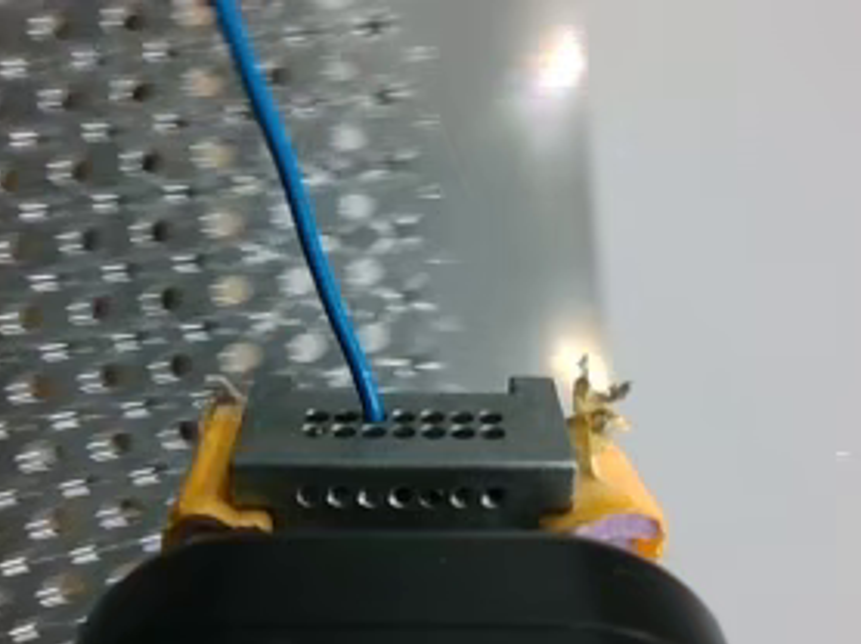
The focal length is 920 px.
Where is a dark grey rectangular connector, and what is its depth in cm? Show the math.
Location: (463, 465)
Endpoints: (236, 453), (571, 453)
Size in the image = 571 − 236 = 335 px
Physical size ≈ 4.2 cm
Depth = focal length × physical size / size in the image = 920 × 4.2 / 335 = 11.5 cm
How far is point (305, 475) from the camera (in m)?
0.116
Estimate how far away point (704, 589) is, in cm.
30.4
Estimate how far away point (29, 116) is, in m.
0.267
